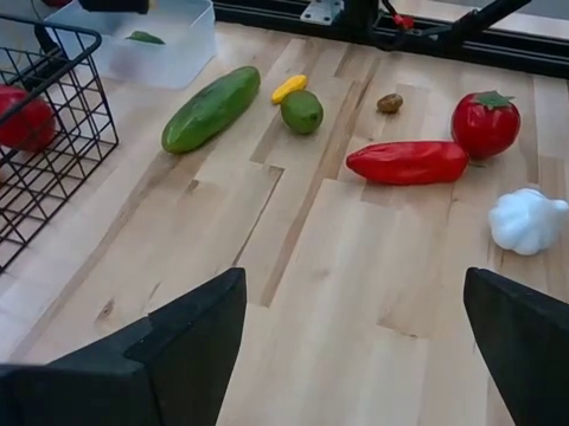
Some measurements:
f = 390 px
How far back from the lens is the surface at (176, 197)? [centimeters] Leave out the unit.
40.6
What depth would a depth sensor at the camera report for the surface at (502, 279)? [centimeters] Leave out the unit.
9.1
Tell me the distance from the camera to the surface at (513, 363). [centimeters] Leave out the unit.
7.9
Estimate how far from the lens the surface at (427, 31) is. [centimeters] Leave out the unit.
53.9
Tell me the distance between the surface at (331, 155) and the surface at (176, 197). [centimeters] Leave out the unit.
17.1
Range to the surface at (440, 131)? [centimeters] Leave out the unit.
44.3
